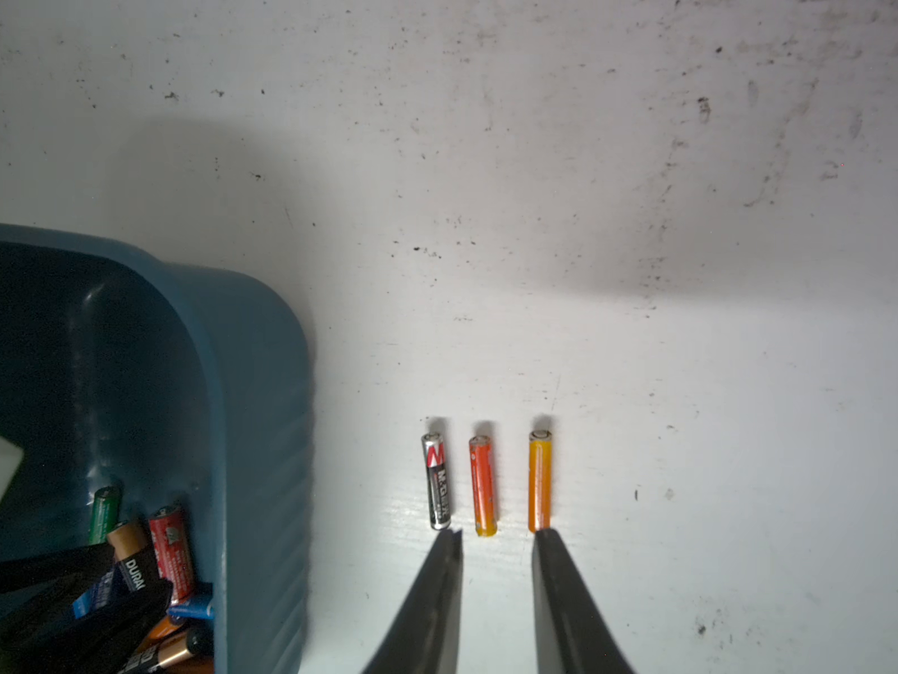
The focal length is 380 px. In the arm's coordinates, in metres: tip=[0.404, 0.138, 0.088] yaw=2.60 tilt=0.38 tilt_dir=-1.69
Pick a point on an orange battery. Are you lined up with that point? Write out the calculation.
Orange battery: at (482, 443)
Where the gripper would land: (517, 431)
Error right in the image ~ -0.015 m
Error up in the image ~ -0.003 m
Image right, in the arm's axes = (cos(yaw), sin(yaw)) = (cos(2.60), sin(2.60)) = (-0.857, 0.516)
Image up, in the arm's axes = (-sin(yaw), cos(yaw)) = (-0.516, -0.857)
Move = error right * image right + error up * image up = -0.015 * (-0.857, 0.516) + (-0.003) * (-0.516, -0.857) = (0.014, -0.005) m
Target = tip + move = (0.404, 0.138) + (0.014, -0.005) = (0.418, 0.133) m
Length of the move = sqrt(0.014**2 + (-0.005)**2) = 0.015 m
Lined up (within 0.02 m)? 0.015 < 0.02, so yes
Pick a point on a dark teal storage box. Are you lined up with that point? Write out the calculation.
Dark teal storage box: at (134, 363)
Where the gripper would land: (517, 431)
Error right in the image ~ -0.207 m
Error up in the image ~ 0.022 m
Image right, in the arm's axes = (cos(yaw), sin(yaw)) = (cos(2.60), sin(2.60)) = (-0.857, 0.516)
Image up, in the arm's axes = (-sin(yaw), cos(yaw)) = (-0.516, -0.857)
Move = error right * image right + error up * image up = -0.207 * (-0.857, 0.516) + 0.022 * (-0.516, -0.857) = (0.166, -0.126) m
Target = tip + move = (0.404, 0.138) + (0.166, -0.126) = (0.570, 0.012) m
Length of the move = sqrt(0.166**2 + (-0.126)**2) = 0.208 m
Lined up (within 0.02 m)? 0.208 >= 0.02, so no
